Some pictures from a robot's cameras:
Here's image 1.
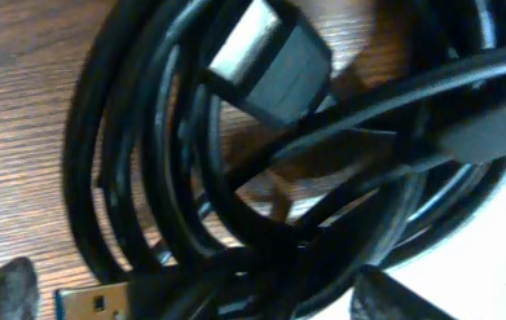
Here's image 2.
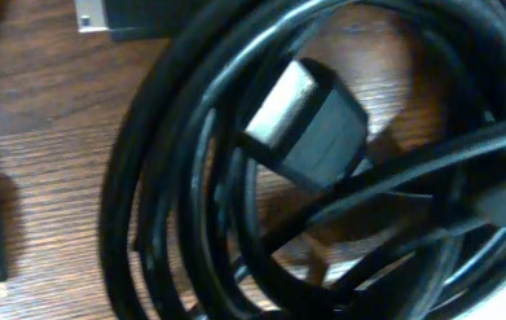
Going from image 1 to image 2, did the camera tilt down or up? up
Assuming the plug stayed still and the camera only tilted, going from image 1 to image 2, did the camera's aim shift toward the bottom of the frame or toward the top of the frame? toward the top of the frame
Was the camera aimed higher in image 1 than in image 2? no
